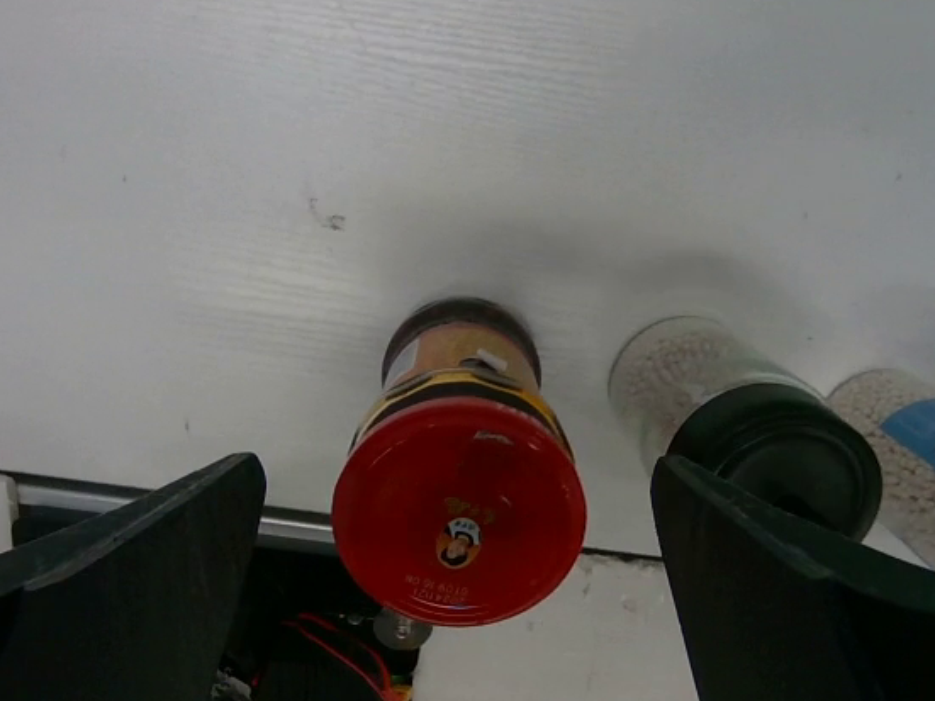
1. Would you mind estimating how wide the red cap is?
6.2 centimeters
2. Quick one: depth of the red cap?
16.4 centimeters
